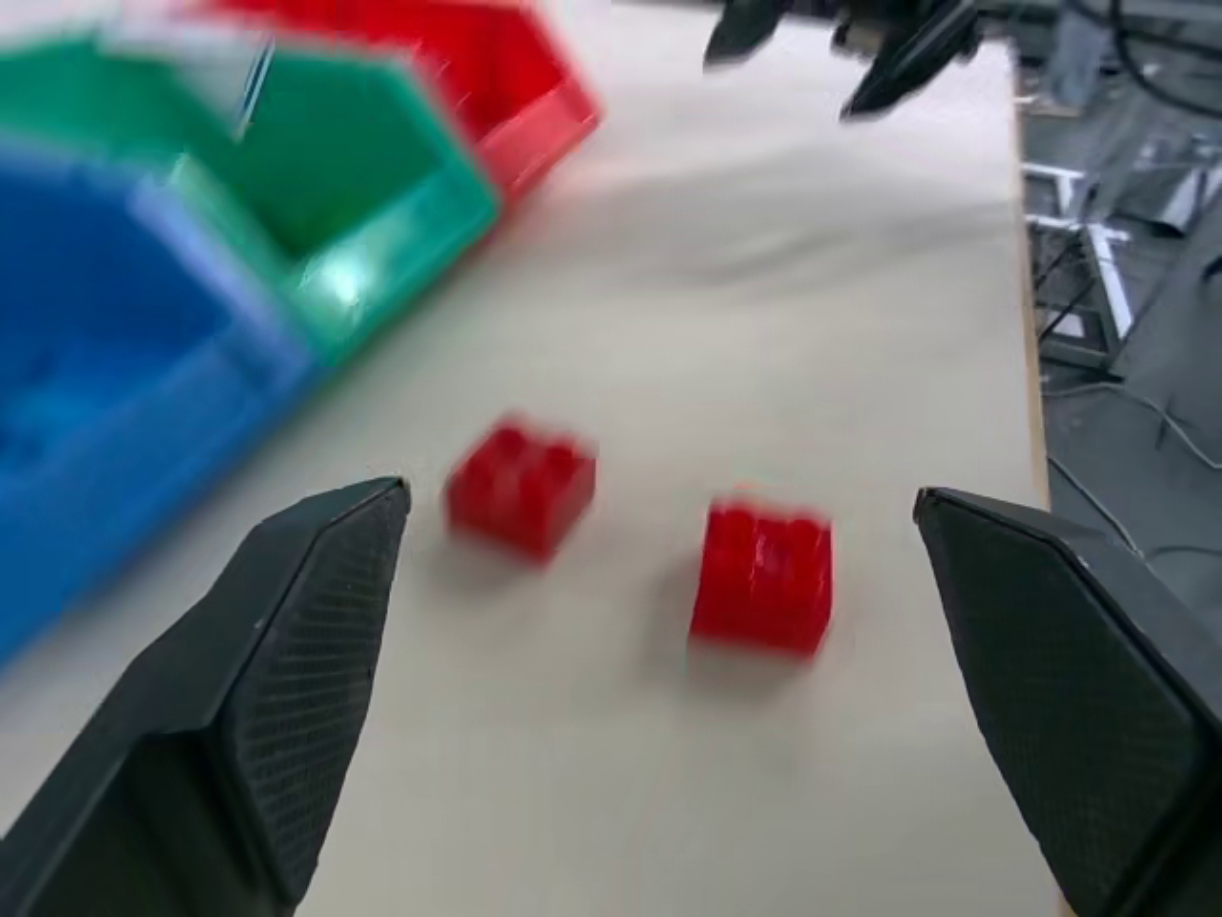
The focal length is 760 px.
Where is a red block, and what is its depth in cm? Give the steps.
Location: (520, 491)
Edge pixels: (461, 463), (582, 509)
Size in pixels = sqrt((582 - 461)^2 + (509 - 463)^2) = 129 px
Physical size ≈ 3.6 cm
Depth = focal length * physical size / size in pixels = 760 * 3.6 / 129 = 21.2 cm
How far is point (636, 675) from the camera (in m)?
0.18
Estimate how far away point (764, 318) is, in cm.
30.0
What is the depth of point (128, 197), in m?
0.18
